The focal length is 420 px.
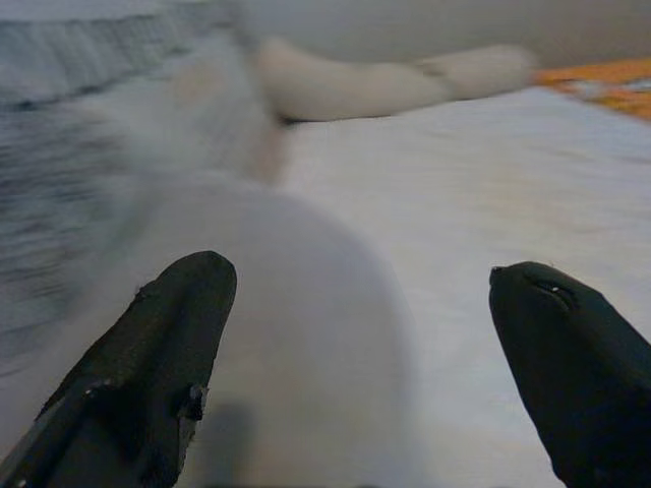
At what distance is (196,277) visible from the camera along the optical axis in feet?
0.280

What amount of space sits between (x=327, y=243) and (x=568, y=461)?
228 mm

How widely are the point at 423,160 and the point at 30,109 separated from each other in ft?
2.125

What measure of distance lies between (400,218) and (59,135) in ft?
1.426

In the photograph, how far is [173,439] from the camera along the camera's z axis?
7.0cm

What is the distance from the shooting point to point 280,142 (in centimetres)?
90.2

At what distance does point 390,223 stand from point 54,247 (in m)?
0.430

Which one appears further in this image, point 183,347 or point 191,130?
point 191,130

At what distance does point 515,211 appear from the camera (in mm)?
590

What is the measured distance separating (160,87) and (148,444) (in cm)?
49.0

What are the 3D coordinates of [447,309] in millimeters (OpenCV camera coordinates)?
(118, 66, 435)

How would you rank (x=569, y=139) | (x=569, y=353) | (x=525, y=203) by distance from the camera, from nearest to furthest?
1. (x=569, y=353)
2. (x=525, y=203)
3. (x=569, y=139)

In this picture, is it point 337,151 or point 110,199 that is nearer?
point 110,199

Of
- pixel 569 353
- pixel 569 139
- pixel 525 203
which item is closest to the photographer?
pixel 569 353

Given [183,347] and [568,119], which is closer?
[183,347]

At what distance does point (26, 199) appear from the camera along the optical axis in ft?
0.818

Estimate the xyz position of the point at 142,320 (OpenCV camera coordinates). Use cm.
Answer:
(-3.2, 1.3, 6.9)

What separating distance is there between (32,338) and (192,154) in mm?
307

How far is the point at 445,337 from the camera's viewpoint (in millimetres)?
402

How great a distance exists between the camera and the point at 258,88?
93.1 cm

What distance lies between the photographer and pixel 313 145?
0.903 meters

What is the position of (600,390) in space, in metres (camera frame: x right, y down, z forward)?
(0.042, 0.023, 0.065)

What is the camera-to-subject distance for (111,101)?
36.8cm
